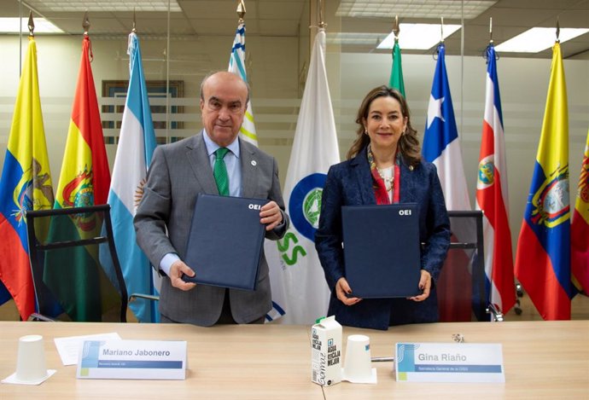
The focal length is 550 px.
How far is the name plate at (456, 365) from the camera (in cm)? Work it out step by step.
Edge pixels: (394, 362), (503, 363)
Actual size: about 29.5 cm
Apparent size = sqrt((503 - 394)^2 + (363 - 362)^2) = 109 px
Distance = focal length * actual size / apparent size = 550 * 29.5 / 109 = 148.9 cm
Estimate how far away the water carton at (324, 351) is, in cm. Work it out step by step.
Edge pixels: (326, 317), (326, 386)
Actual size: about 17.9 cm
Apparent size = 386 - 317 = 69 px
Distance = focal length * actual size / apparent size = 550 * 17.9 / 69 = 142.7 cm
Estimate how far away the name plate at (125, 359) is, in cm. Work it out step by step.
Edge pixels: (78, 359), (187, 360)
Actual size: about 29.0 cm
Apparent size = sqrt((187 - 78)^2 + (360 - 359)^2) = 109 px
Distance = focal length * actual size / apparent size = 550 * 29.0 / 109 = 146.3 cm
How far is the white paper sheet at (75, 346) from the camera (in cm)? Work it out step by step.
Edge pixels: (54, 344), (120, 338)
Actual size: about 20.5 cm
Apparent size = sqrt((120 - 54)^2 + (344 - 338)^2) = 66 px
Distance = focal length * actual size / apparent size = 550 * 20.5 / 66 = 170.8 cm
